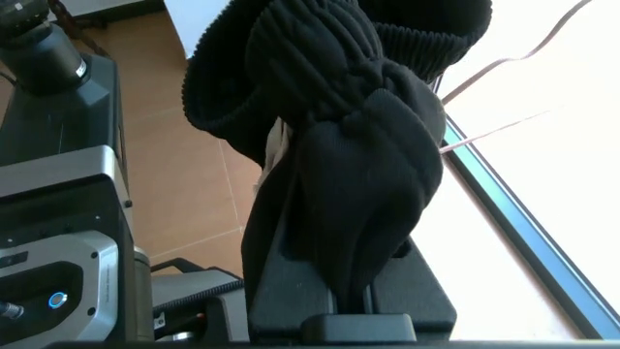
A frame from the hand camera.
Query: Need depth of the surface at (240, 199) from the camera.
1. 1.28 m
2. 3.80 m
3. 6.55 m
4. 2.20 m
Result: 1. 1.28 m
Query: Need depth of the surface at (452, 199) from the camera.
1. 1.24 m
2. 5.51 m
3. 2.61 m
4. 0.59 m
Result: 1. 1.24 m
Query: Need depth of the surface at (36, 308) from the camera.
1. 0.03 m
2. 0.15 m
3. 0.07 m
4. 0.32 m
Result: 4. 0.32 m
